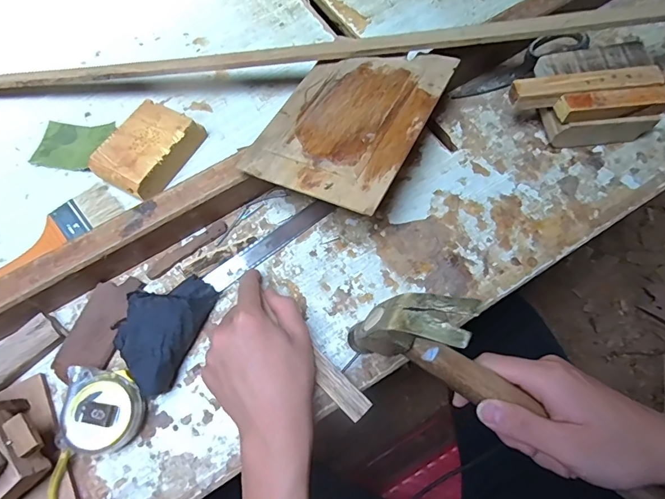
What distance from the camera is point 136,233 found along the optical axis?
0.422 meters

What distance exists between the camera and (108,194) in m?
0.489

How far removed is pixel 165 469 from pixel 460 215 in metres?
0.373

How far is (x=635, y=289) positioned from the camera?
1142mm

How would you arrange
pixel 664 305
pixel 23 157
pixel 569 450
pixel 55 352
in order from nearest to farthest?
pixel 569 450 → pixel 55 352 → pixel 23 157 → pixel 664 305

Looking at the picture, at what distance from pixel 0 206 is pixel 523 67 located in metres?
0.644

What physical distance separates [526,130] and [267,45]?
1.150ft

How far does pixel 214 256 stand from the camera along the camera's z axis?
43.9cm

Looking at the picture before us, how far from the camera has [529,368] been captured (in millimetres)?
314

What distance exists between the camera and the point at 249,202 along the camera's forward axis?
48.1 centimetres

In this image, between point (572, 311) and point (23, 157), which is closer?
point (23, 157)

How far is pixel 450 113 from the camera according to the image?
0.517 metres

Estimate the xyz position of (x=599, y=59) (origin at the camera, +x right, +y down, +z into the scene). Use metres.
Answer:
(0.285, -0.203, 0.465)

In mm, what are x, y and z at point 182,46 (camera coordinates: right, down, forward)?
(-205, -276, 588)

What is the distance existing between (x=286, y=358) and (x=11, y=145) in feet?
1.495

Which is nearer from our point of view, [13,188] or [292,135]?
[292,135]

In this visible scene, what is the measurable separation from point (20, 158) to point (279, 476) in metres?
0.483

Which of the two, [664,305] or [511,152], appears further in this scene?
[664,305]

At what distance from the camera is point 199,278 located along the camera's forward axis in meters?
0.432

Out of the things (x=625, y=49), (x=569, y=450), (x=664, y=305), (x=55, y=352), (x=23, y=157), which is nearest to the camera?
(x=569, y=450)

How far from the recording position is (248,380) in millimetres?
343

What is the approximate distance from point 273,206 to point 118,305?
0.189 metres

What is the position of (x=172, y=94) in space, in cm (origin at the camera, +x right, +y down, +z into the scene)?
(-20.6, -19.9, 55.3)
